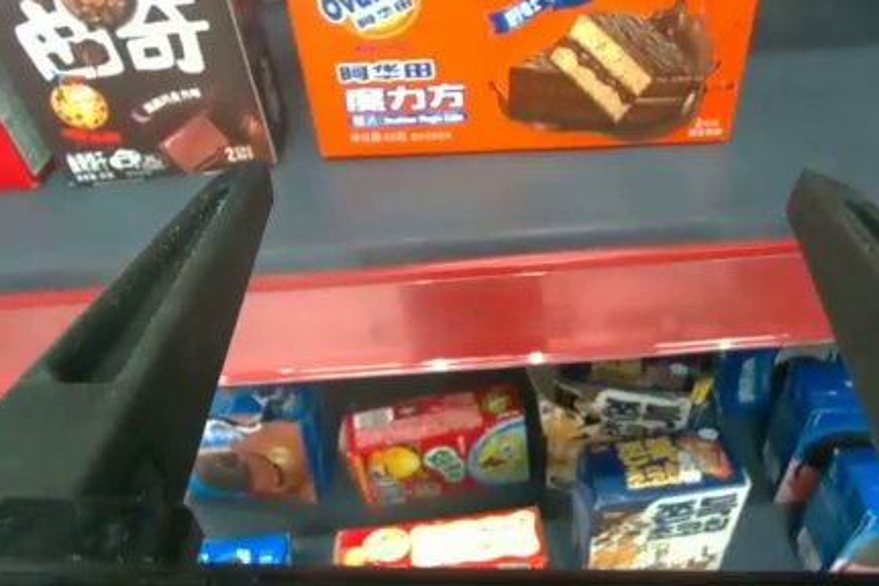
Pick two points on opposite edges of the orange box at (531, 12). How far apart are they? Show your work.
True span ~ 17.2 cm
Edges: (294, 23), (755, 2)
Apparent span = sqrt((755 - 294)**2 + (23 - 2)**2) = 461 px
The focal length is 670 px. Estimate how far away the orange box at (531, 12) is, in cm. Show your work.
Distance from the camera = focal length * true span / apparent span = 670 * 17.2 / 461 = 25.0 cm
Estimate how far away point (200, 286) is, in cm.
9.2
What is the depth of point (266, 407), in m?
0.537
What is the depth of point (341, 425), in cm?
55.5
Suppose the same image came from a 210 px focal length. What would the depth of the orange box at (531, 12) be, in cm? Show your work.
Distance from the camera = focal length * true span / apparent span = 210 * 17.2 / 461 = 7.8 cm
